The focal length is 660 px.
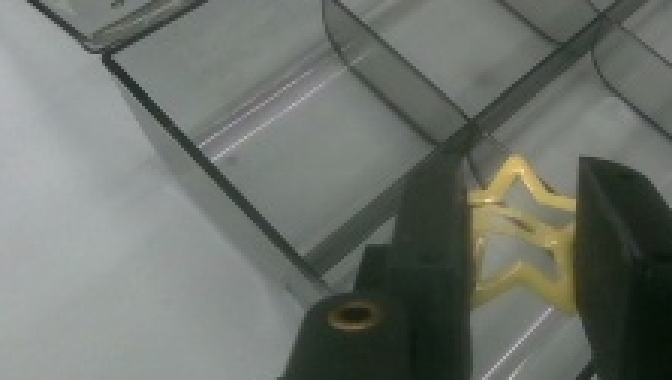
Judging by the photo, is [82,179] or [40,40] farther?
[40,40]

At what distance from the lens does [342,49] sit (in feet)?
0.654

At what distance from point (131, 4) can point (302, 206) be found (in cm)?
8.9

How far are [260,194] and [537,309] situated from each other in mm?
81

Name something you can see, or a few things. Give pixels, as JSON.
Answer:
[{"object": "small yellow star", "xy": [516, 242]}]

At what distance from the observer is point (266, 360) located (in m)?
0.167

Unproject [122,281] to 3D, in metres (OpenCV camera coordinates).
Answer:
(-0.052, 0.023, 0.177)

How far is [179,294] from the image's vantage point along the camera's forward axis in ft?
0.574

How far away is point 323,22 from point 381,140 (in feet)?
0.130

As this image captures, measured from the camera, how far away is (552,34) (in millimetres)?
205

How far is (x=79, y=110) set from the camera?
201 mm

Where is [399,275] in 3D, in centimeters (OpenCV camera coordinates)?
(0.7, 0.9, 6.7)

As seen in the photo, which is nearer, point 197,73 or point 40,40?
point 197,73

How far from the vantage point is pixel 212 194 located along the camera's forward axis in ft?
0.495

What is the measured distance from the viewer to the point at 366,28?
0.181 metres

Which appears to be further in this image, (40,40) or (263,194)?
(40,40)

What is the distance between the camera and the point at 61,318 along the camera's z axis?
0.174 m

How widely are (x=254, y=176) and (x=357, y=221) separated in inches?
1.30
